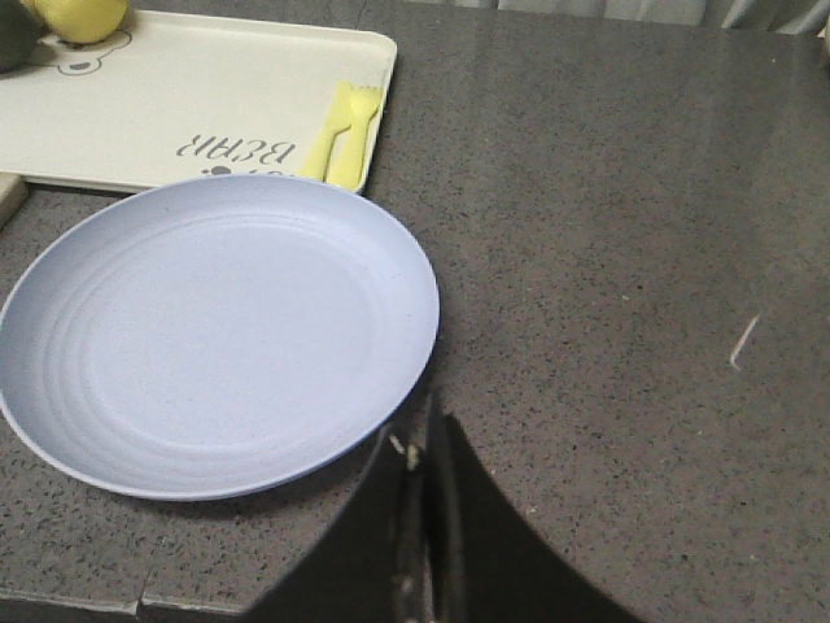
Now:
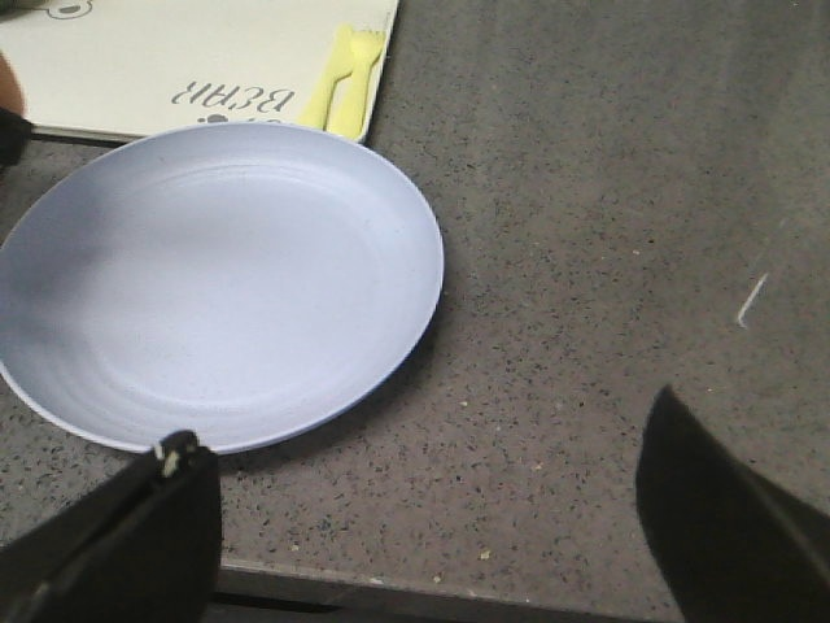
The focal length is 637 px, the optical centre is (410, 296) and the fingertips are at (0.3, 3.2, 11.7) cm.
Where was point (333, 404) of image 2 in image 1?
[332, 447]
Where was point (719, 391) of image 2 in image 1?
[709, 434]
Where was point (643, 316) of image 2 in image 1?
[634, 359]
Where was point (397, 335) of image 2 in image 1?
[393, 380]
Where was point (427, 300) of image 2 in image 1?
[423, 346]
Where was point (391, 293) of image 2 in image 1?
[387, 339]
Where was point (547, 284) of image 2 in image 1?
[540, 329]
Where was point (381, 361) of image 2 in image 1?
[379, 405]
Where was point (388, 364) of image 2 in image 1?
[385, 407]
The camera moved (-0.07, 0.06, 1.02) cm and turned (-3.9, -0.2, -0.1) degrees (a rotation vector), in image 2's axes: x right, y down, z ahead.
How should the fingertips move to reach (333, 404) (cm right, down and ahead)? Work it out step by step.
Match in image 1: (332, 447)
Lens distortion: small
Corrected for the turn = (332, 447) rotated by (3.9, 0.2, 0.1) degrees = (335, 402)
Disparity in x = 335 - 333 = 2 px, too small to triangulate
Estimated depth ≈ 28.5 cm
Right of the camera = (x - centre x) × depth / focal length = (333 - 410) × 28.5 / 637 = -3.4 cm
Down from the camera = (y - centre y) × depth / focal length = (404 - 296) × 28.5 / 637 = 4.8 cm
Offset = (right, down, depth) - fingertips = (-3.4, 4.8, 28.5) - (0.3, 3.2, 11.7) = (-3.7, 1.6, 16.8) cm
If I closed now, would that point be between the fingertips? no
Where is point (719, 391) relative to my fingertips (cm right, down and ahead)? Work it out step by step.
Match in image 1: (709, 434)
Lens distortion: small
Corrected for the turn = (709, 434) rotated by (3.9, 0.2, 0.1) degrees = (708, 390)
Disparity in x = 708 - 719 = -11 px
Pixels from centre = 708 - 410 = 298 px
Depth = (focal length × move right - pixels from centre × move ahead) / disparity = (637 × (-0.07) - 298 × 1.02) / (-11) = (-44.59 - 303.96) / (-11) = -348.55 / (-11) = 31.7 cm
Right of the camera ≈ 15.2 cm
Down from the camera ≈ 4.7 cm
Offset = (right, down, depth) - fingertips = (15.2, 4.7, 31.7) - (0.3, 3.2, 11.7) = (14.9, 1.5, 20.0) cm
If I closed now, would that point be between the fingertips? no
